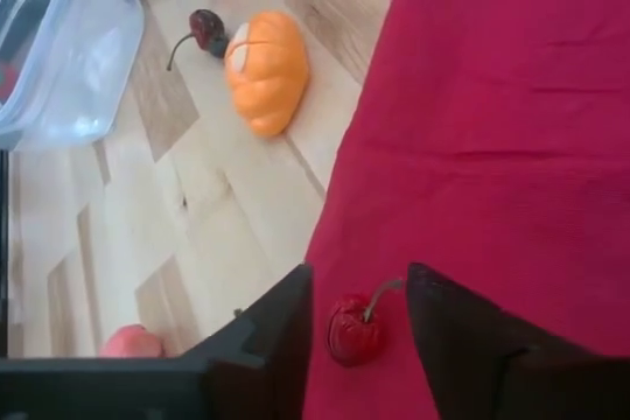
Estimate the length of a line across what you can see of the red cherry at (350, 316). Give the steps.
Physical span ≈ 2.0 cm
Edges: (331, 310), (383, 326)
Span in pixels = sqrt((383 - 331)^2 + (326 - 310)^2) = 54 px
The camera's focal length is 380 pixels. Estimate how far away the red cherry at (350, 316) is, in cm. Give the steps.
Distance from the camera = focal length * physical span / span in pixels = 380 * 2.0 / 54 = 14.1 cm
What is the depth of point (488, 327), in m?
0.067
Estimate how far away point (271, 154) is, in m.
0.203
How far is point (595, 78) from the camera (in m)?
0.128
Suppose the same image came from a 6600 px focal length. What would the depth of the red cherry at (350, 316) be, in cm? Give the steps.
Distance from the camera = focal length * physical span / span in pixels = 6600 * 2.0 / 54 = 244.4 cm
